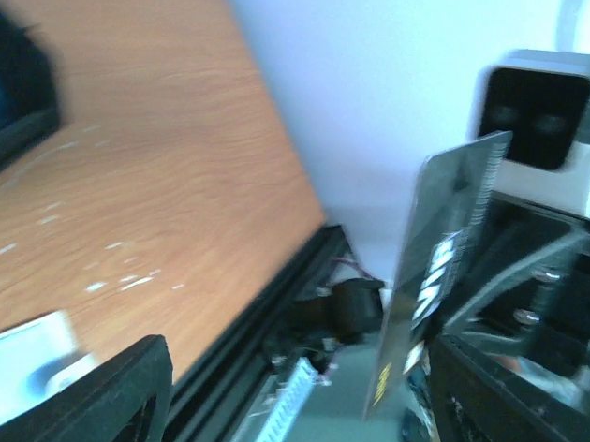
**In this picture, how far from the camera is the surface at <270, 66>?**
0.774 m

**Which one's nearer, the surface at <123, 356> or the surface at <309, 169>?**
the surface at <123, 356>

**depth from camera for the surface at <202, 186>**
0.497 m

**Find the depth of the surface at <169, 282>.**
0.405 m

